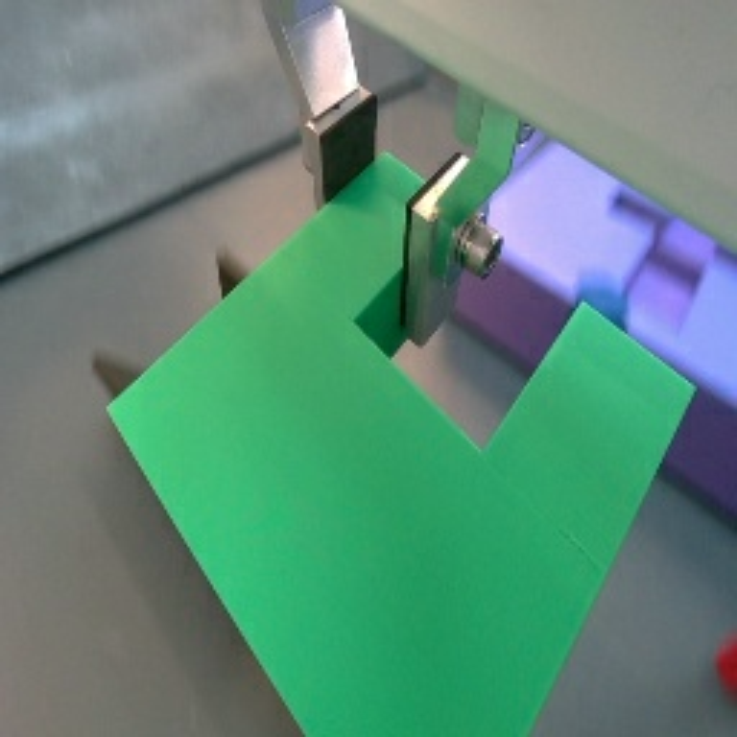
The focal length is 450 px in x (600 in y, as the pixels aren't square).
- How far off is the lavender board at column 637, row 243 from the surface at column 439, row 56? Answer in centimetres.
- around 27 cm
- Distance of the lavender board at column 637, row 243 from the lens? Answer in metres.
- around 0.29 m
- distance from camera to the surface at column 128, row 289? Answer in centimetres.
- around 33 cm
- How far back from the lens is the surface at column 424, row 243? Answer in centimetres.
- around 12 cm
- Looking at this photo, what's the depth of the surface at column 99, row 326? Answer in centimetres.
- around 30 cm
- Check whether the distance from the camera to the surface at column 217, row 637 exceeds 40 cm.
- nope
